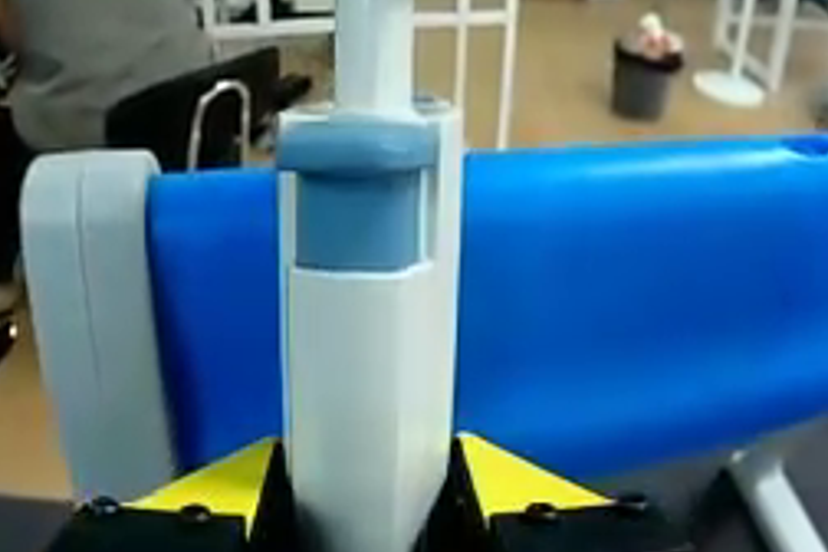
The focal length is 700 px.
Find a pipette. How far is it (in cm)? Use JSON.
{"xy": [363, 445], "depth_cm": 9.1}
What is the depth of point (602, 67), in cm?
290.9
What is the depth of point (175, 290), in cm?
11.5
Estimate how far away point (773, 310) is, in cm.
12.9
